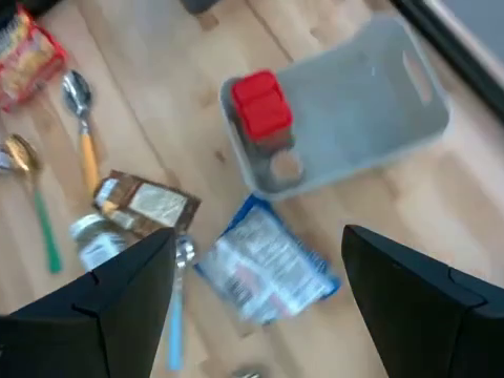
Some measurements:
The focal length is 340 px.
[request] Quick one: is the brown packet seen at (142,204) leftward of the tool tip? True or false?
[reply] True
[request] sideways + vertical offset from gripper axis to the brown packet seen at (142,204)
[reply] Left 126mm and down 114mm
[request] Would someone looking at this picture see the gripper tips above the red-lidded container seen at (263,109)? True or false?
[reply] False
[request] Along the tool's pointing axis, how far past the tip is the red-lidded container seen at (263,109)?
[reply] 245mm
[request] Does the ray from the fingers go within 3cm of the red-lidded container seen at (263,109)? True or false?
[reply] True
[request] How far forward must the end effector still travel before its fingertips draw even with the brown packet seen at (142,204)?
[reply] 293mm
